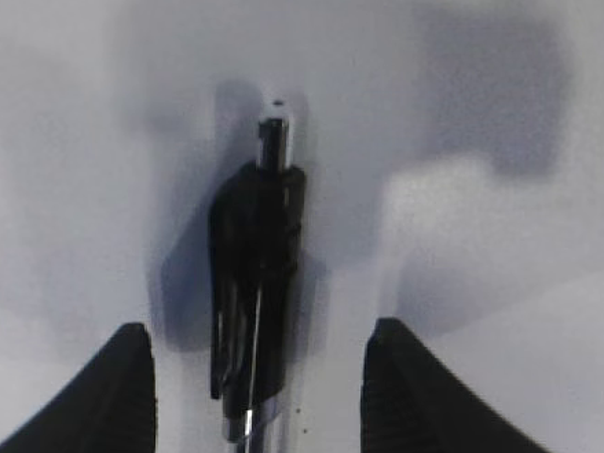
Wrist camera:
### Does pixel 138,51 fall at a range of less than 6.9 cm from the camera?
No.

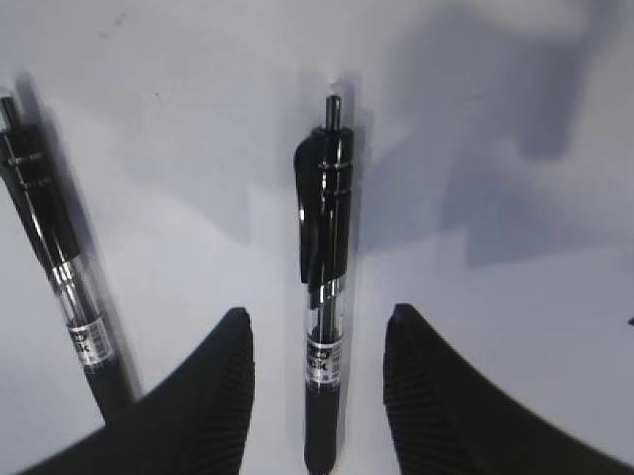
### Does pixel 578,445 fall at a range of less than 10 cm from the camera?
Yes.

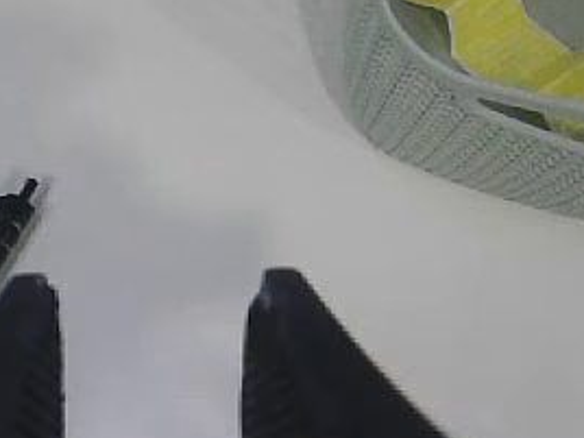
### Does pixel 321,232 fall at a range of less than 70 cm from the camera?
Yes.

